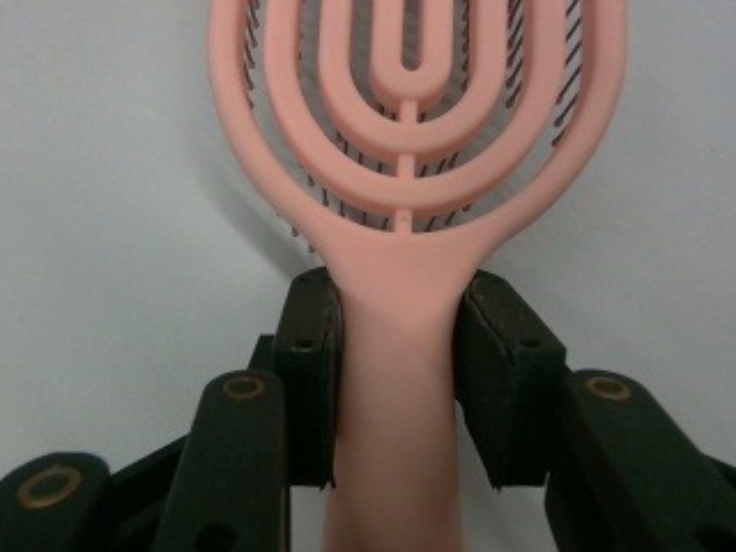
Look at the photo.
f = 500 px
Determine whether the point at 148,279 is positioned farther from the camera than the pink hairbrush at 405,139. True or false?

True.

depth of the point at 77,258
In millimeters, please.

About 108 mm.

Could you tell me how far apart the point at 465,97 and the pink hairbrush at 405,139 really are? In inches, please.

About 0.4 in.

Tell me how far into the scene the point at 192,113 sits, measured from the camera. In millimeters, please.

About 116 mm.

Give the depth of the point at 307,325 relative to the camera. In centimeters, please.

About 7.2 cm.

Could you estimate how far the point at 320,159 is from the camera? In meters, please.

About 0.076 m.

